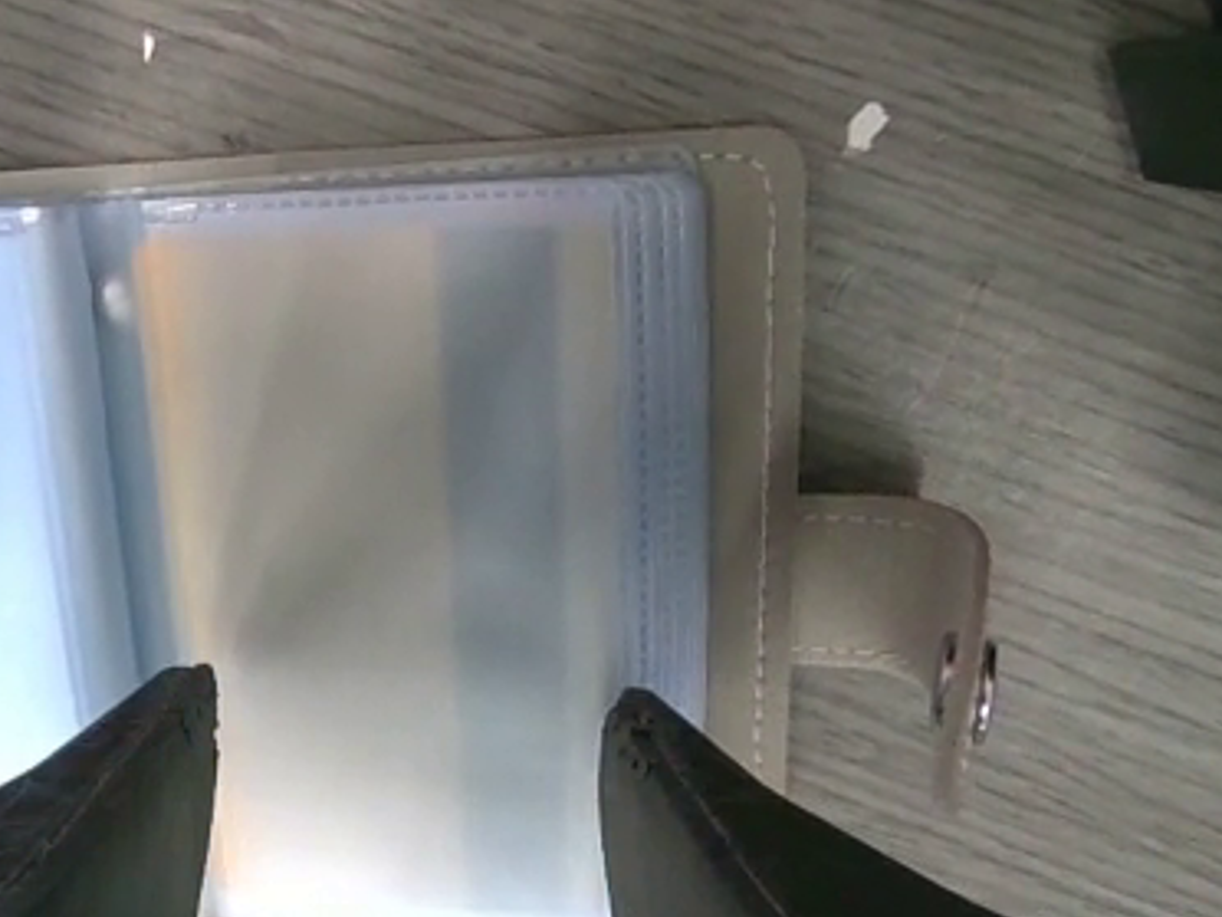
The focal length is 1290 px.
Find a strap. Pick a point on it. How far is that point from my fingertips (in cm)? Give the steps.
Where the fingertips would meet: at (401, 717), depth ~ 14.9 cm
Strap: at (891, 570), depth ~ 14.6 cm
Ahead = object depth - fingertip depth = 14.6 - 14.9 = -0.3 cm
Right of the fingertips ~ 5.6 cm
Down from the fingertips ~ -1.7 cm
Straight-line distance = sqrt(ahead**2 + right**2 + down**2) = sqrt((-0.3)**2 + 5.6**2 + (-1.7)**2) = 5.9 cm
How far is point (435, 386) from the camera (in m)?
0.148
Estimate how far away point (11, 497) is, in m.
0.160
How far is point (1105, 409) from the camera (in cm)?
14.1
